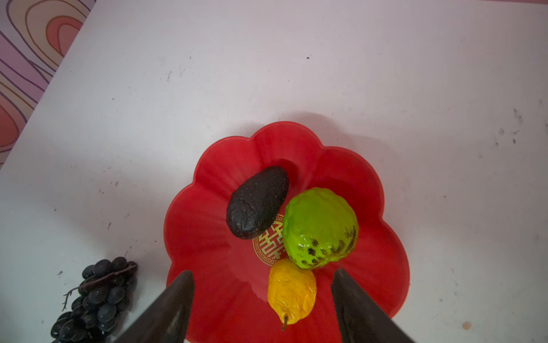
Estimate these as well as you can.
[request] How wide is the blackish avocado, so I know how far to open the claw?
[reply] roughly 5.4 centimeters
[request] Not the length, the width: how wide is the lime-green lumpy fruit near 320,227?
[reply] roughly 7.2 centimeters
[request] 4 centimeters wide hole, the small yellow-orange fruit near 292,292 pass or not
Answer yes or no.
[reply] no
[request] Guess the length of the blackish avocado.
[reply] roughly 8.6 centimeters
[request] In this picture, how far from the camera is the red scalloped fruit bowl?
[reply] roughly 24.6 centimeters
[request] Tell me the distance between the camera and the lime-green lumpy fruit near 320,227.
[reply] roughly 17.1 centimeters
